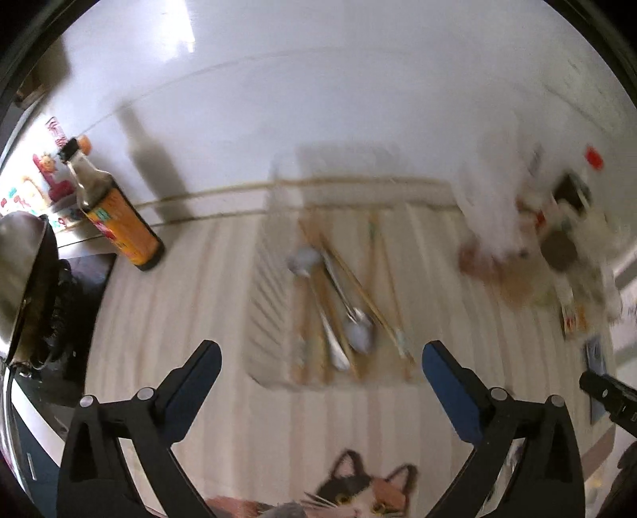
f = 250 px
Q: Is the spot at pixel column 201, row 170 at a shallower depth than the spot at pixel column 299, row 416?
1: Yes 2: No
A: 2: No
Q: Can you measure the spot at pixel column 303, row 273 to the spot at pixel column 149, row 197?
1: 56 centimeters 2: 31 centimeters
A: 2: 31 centimeters
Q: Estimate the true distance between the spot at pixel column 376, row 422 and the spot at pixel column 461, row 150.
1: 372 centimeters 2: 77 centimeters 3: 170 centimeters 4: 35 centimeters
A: 4: 35 centimeters
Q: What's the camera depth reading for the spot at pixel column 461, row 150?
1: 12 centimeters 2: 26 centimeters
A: 2: 26 centimeters
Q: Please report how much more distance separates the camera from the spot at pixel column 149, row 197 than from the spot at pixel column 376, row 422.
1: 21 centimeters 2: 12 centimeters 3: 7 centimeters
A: 2: 12 centimeters
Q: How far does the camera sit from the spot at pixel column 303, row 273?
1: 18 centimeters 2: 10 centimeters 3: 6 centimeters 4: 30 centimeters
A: 4: 30 centimeters
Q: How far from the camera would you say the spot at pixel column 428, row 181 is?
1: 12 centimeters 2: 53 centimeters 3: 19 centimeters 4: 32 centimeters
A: 4: 32 centimeters
